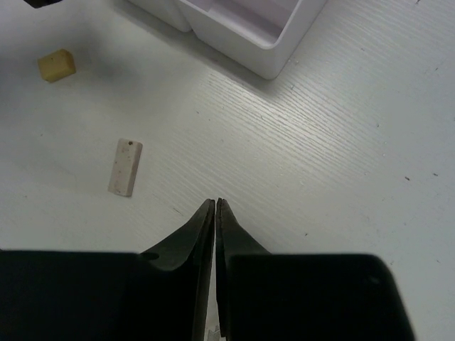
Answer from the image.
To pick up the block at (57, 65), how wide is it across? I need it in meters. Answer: 0.035
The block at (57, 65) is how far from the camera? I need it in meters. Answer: 0.281
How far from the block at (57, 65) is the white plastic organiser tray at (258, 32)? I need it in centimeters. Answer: 20.4
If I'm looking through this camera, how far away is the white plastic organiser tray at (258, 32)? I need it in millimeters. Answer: 257
